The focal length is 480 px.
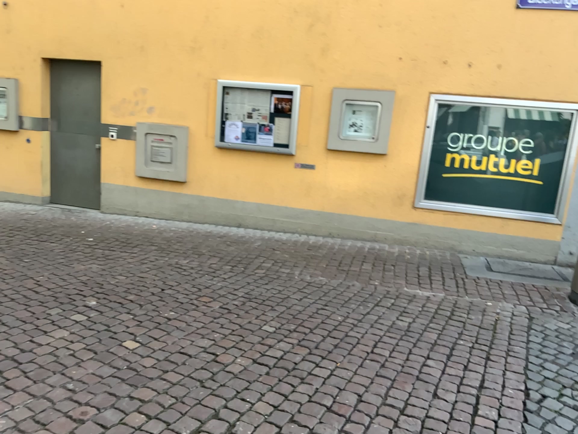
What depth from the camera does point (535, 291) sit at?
14.1 feet

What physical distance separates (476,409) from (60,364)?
2153 millimetres

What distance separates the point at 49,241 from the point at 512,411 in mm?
4466

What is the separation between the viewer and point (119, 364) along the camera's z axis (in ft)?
8.56

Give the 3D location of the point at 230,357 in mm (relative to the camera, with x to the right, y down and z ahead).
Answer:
(-311, 804, 2768)

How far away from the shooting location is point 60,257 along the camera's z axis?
4.42m

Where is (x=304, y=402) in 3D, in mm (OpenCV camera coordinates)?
(100, 899, 2338)

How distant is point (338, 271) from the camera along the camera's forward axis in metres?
4.55

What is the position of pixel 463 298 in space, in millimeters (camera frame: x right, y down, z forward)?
(1479, 671, 3984)

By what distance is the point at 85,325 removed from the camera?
3039 millimetres

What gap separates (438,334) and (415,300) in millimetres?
648

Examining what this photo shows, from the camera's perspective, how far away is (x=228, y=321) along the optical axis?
3.27 metres

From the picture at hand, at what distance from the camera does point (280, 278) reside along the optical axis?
13.9 feet

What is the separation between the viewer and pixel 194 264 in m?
4.51

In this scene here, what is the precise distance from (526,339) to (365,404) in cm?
152

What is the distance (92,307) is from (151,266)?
1058 millimetres

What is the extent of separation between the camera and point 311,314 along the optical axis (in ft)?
11.4

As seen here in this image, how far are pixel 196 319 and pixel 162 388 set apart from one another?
0.90m
